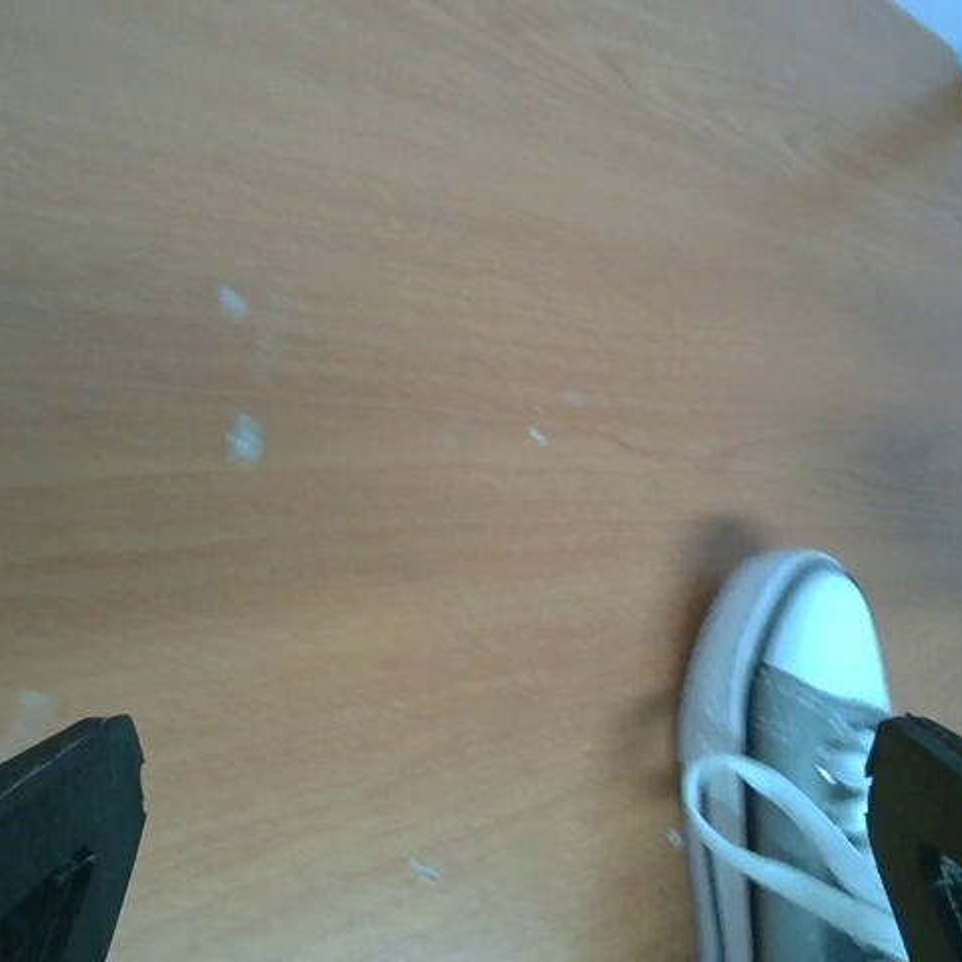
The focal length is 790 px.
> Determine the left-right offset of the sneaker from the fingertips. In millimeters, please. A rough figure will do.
89 mm to the right.
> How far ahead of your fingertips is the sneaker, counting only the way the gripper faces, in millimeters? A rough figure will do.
Roughly 124 mm.
